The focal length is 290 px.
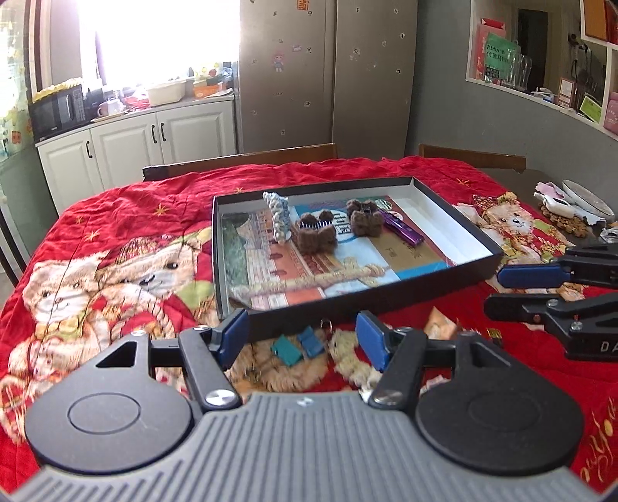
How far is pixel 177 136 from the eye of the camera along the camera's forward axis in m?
1.463

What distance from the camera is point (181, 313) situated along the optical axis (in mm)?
262

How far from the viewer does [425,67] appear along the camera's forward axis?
124.1 cm

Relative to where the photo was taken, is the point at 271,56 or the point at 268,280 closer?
the point at 268,280

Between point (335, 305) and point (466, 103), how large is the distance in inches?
52.21

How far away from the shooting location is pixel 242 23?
0.939 m

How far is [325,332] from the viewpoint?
0.244 meters

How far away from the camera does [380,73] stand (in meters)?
1.229

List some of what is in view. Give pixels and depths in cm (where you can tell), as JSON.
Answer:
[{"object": "plate", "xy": [587, 199]}, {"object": "purple stick", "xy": [402, 230], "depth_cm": 35.9}, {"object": "brown packet", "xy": [438, 323], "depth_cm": 21.3}, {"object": "shallow black box", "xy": [371, 297], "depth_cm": 24.6}]

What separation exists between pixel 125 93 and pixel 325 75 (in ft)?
4.273

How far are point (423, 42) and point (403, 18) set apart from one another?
0.633 feet

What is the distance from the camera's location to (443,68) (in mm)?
1128

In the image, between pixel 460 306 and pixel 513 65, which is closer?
pixel 460 306

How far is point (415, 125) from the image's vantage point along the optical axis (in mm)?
1460

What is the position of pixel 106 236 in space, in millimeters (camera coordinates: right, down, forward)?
(-298, -13, 355)

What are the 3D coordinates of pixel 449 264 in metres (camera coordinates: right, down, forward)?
(0.174, 0.023, 0.318)

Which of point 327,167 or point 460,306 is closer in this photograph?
point 460,306

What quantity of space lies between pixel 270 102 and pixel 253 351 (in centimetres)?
122.4
